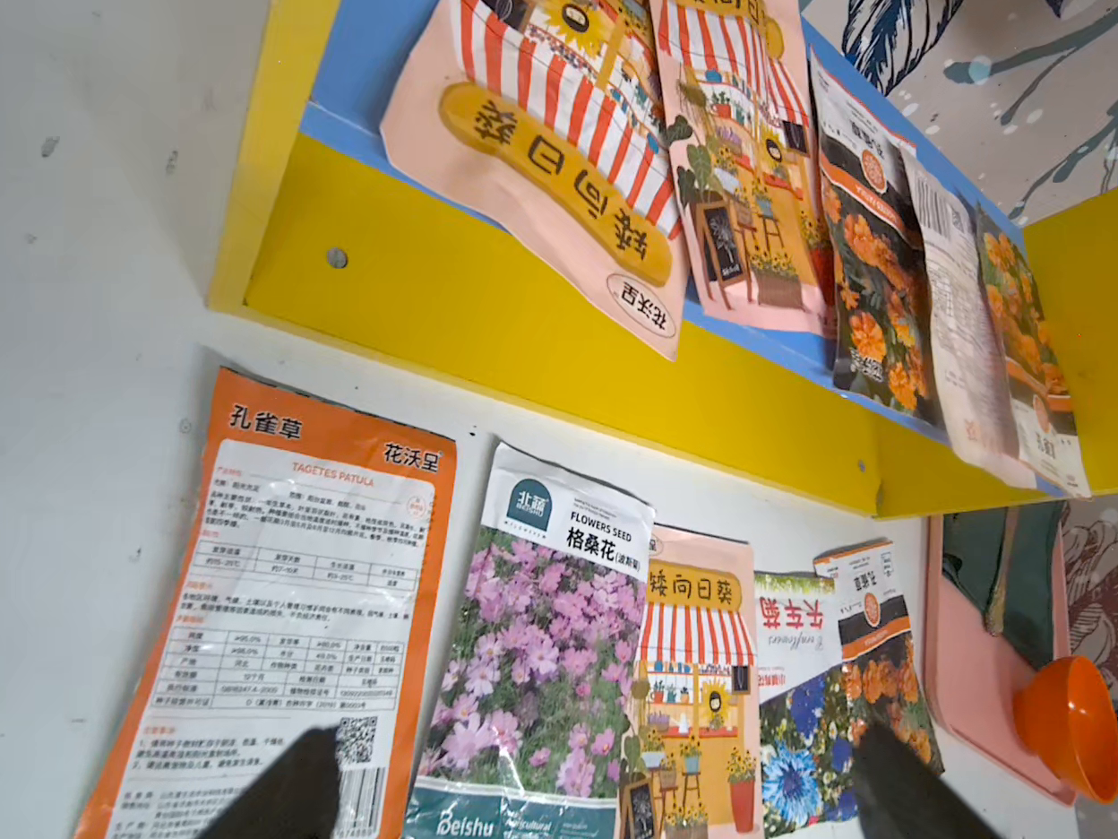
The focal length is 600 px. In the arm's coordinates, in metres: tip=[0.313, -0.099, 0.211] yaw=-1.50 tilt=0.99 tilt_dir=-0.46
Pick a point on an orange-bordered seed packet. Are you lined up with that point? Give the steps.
Orange-bordered seed packet: pixel (295, 645)
Spot straight below the gripper: (305, 680)
Gap right in the image ≈ -0.005 m
Gap up in the image ≈ 0.012 m
Image right, in the arm's axes = (cos(yaw), sin(yaw)) = (cos(-1.50), sin(-1.50)) = (0.071, -0.997)
Image up, in the arm's axes = (-sin(yaw), cos(yaw)) = (0.997, 0.071)
Move = gap right * image right + gap up * image up = -0.005 * (0.071, -0.997) + 0.012 * (0.997, 0.071) = (0.012, 0.006) m
Goal = tip + move = (0.313, -0.099) + (0.012, 0.006) = (0.325, -0.093) m
Length of the move = sqrt(0.012^2 + 0.006^2) = 0.013 m
Lined up (within 0.02 m)? 0.013 < 0.02, so yes
